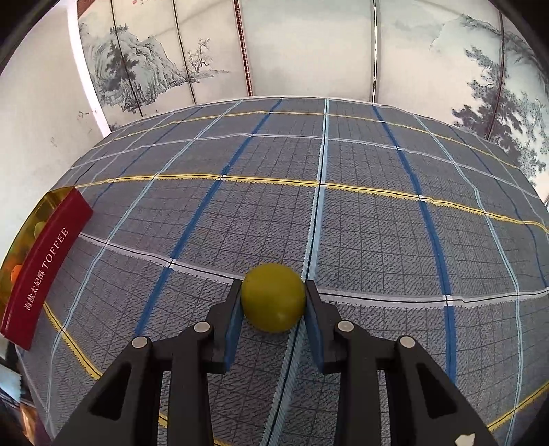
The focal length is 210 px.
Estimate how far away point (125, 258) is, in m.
0.158
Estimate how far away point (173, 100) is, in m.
0.989
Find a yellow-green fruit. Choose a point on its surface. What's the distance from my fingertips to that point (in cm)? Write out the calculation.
Where the fingertips would meet: pixel (274, 292), depth ≈ 12.9 cm
Yellow-green fruit: pixel (271, 291), depth ≈ 9.6 cm
Forward = object depth − fingertip depth = 9.6 − 12.9 = -3.3 cm
Right of the fingertips ≈ -0.2 cm
Down from the fingertips ≈ -1.0 cm
Total distance = √(forward² + right² + down²) = √((-3.3)² + (-0.2)² + (-1.0)²) = 3.5 cm
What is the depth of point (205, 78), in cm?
80.3
